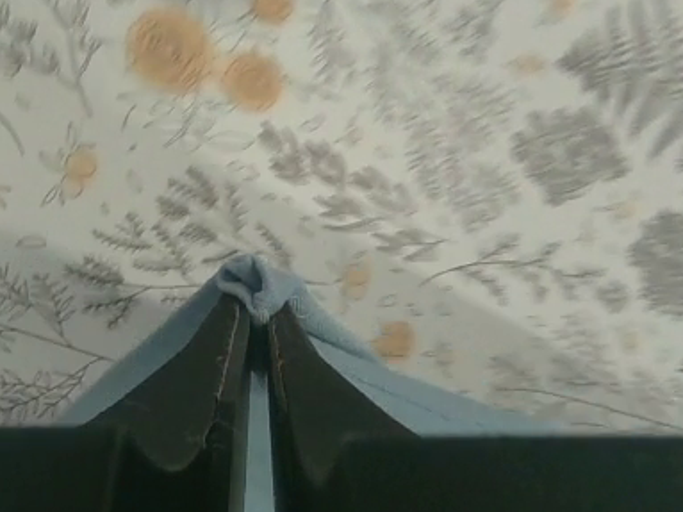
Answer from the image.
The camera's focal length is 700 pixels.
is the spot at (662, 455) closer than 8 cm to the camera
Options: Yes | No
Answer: Yes
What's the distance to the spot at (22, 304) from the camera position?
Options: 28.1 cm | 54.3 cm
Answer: 28.1 cm
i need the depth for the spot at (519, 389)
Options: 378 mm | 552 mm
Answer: 378 mm
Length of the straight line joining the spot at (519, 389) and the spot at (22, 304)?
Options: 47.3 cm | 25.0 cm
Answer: 25.0 cm
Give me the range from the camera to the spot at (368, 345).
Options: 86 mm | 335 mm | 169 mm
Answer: 335 mm
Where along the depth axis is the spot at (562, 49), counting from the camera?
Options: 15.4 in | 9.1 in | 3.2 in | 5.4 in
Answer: 15.4 in
